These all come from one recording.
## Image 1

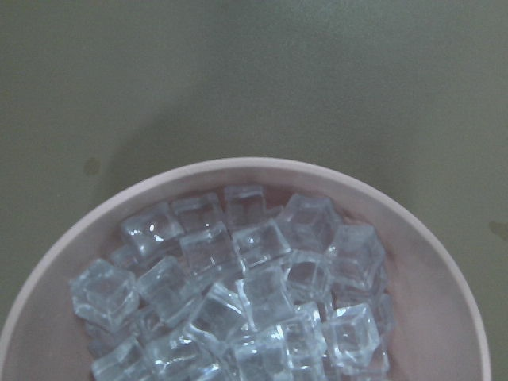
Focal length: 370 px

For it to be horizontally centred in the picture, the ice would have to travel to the right.
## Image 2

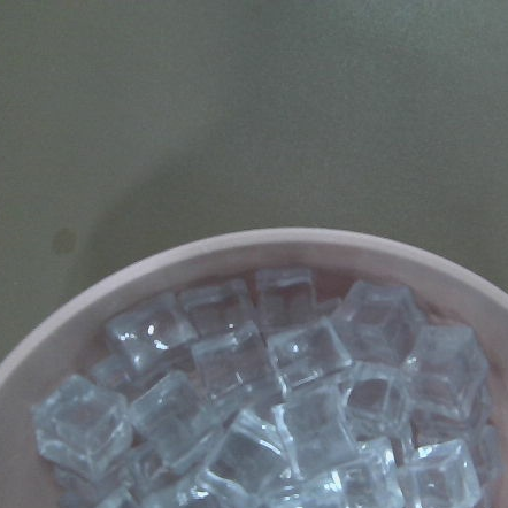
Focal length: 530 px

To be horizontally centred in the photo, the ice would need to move right.
